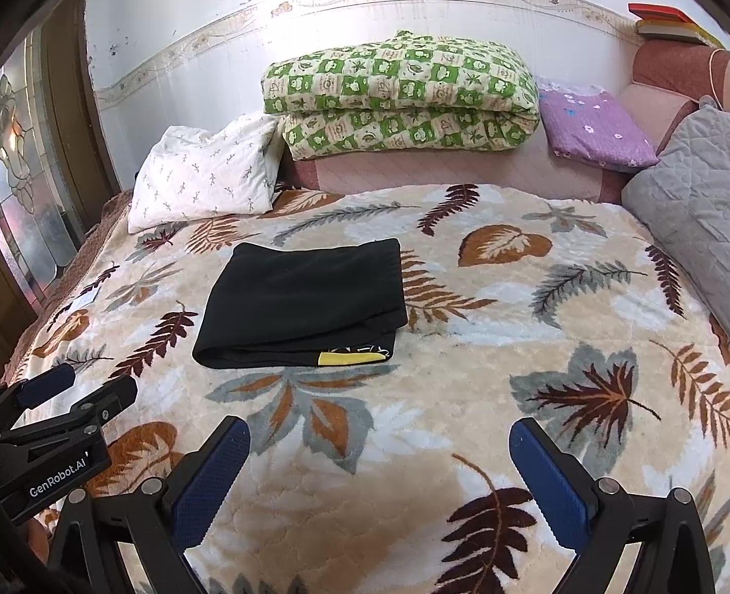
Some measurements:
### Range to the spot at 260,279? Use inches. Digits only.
12.4

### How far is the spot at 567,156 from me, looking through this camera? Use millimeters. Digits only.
488

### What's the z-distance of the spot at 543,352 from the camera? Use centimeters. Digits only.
25.4

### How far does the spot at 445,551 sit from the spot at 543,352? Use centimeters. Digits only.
19.6

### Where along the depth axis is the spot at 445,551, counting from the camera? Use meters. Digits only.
0.137

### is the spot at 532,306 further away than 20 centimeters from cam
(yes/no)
Yes.

